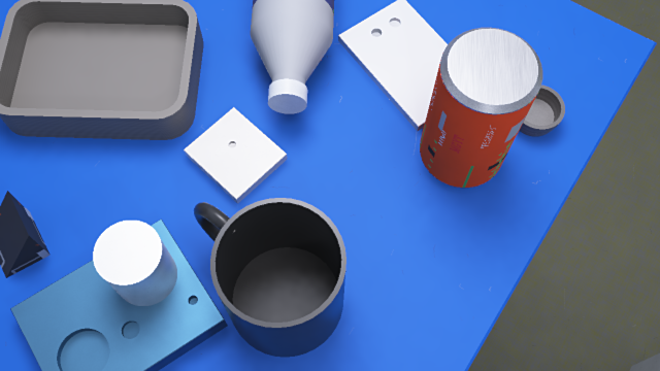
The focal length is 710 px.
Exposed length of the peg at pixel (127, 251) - 53 mm
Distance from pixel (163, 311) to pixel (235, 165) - 125 mm
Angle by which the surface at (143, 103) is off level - 0 degrees
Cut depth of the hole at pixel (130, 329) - 4 mm
